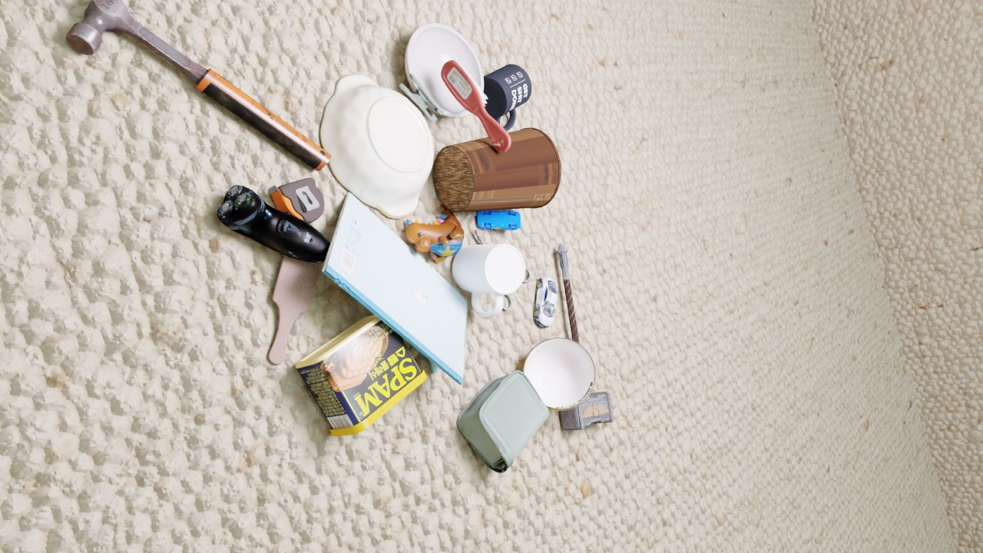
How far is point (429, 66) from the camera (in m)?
1.091
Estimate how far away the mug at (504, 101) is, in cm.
119.8
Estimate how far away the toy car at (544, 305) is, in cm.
120.9
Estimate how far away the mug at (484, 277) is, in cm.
106.8
